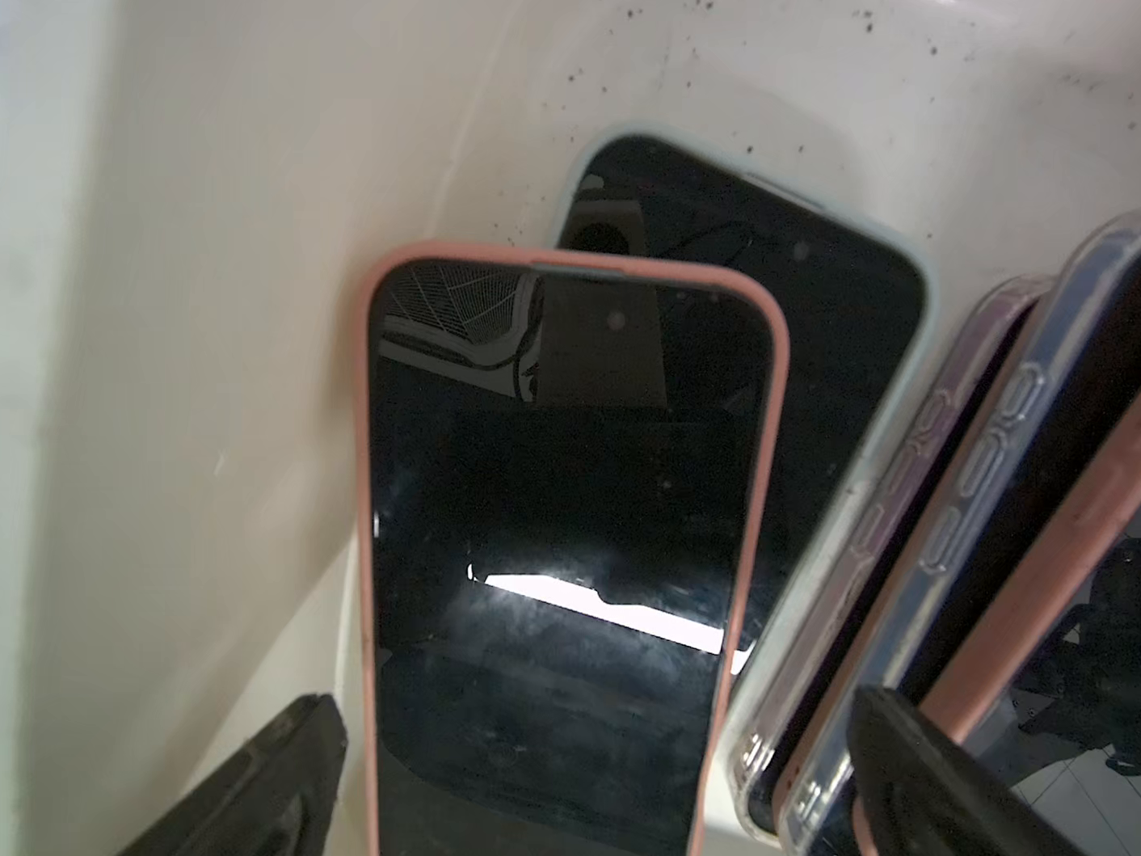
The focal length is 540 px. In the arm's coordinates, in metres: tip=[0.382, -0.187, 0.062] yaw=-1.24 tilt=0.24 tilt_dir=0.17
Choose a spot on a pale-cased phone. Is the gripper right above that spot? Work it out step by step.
Pale-cased phone: at (826, 322)
Going straight down, the gripper lands at: (569, 629)
Offset right in the picture ≈ 0.051 m
Offset up in the picture ≈ 0.061 m
Picture right, in the arm's axes = (cos(yaw), sin(yaw)) = (cos(-1.24), sin(-1.24)) = (0.325, -0.946)
Picture up, in the arm's axes = (-sin(yaw), cos(yaw)) = (0.946, 0.325)
Move = offset right * picture right + offset up * picture up = 0.051 * (0.325, -0.946) + 0.061 * (0.946, 0.325) = (0.074, -0.028) m
New position = tip + move = (0.382, -0.187) + (0.074, -0.028) = (0.456, -0.215) m
Length of the move = sqrt(0.074^2 + (-0.028)^2) = 0.079 m
Lined up (within 0.02 m)? 0.079 >= 0.02, so no
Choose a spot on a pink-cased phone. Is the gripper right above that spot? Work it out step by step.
Pink-cased phone: at (566, 554)
Going straight down, the gripper lands at: (569, 629)
Offset right in the picture ≈ -0.001 m
Offset up in the picture ≈ 0.016 m
Picture right, in the arm's axes = (cos(yaw), sin(yaw)) = (cos(-1.24), sin(-1.24)) = (0.325, -0.946)
Picture up, in the arm's axes = (-sin(yaw), cos(yaw)) = (0.946, 0.325)
Move = offset right * picture right + offset up * picture up = -0.001 * (0.325, -0.946) + 0.016 * (0.946, 0.325) = (0.015, 0.006) m
New position = tip + move = (0.382, -0.187) + (0.015, 0.006) = (0.397, -0.181) m
Length of the move = sqrt(0.015^2 + 0.006^2) = 0.016 m
Lined up (within 0.02 m)? 0.016 < 0.02, so yes
